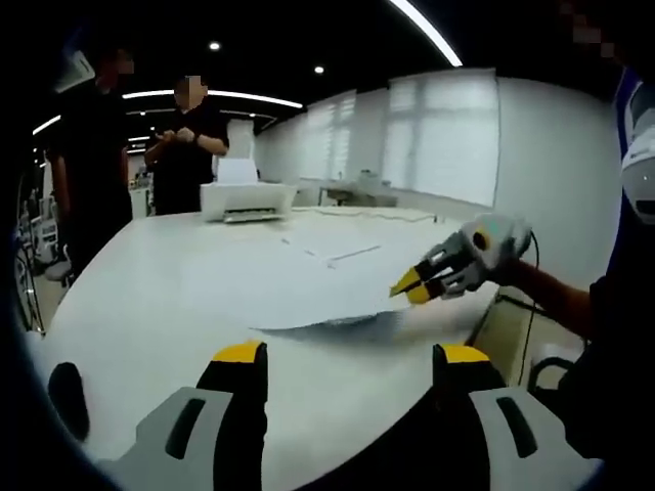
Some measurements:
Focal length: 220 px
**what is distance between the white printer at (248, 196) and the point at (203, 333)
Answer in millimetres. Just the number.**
728

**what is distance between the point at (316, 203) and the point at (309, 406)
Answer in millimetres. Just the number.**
4030

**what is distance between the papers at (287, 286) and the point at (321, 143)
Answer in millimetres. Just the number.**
4000

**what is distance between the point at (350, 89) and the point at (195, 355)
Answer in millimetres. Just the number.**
4141

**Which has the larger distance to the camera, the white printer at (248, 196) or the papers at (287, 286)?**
white printer

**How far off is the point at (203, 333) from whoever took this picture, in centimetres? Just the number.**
20.6

